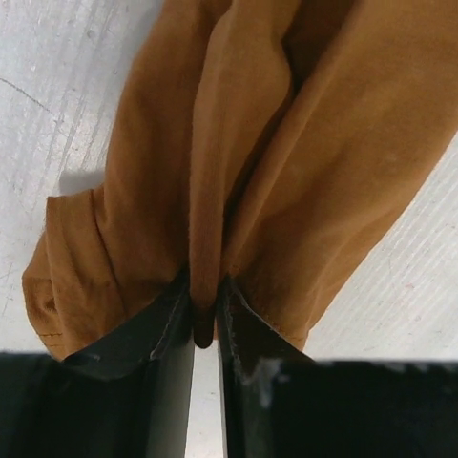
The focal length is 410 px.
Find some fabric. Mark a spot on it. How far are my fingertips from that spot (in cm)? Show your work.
Where the fingertips would meet: at (204, 281), depth: about 14.9 cm
Fabric: at (298, 100), depth: about 11.1 cm
Ahead = object depth - fingertip depth = 11.1 - 14.9 = -3.8 cm
Right of the fingertips: about 2.6 cm
Down from the fingertips: about -5.3 cm
Straight-line distance = sqrt(ahead^2 + right^2 + down^2) = sqrt((-3.8)^2 + 2.6^2 + (-5.3)^2) = 7.0 cm
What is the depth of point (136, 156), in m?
0.117
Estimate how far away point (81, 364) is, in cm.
6.8
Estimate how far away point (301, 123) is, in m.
0.113
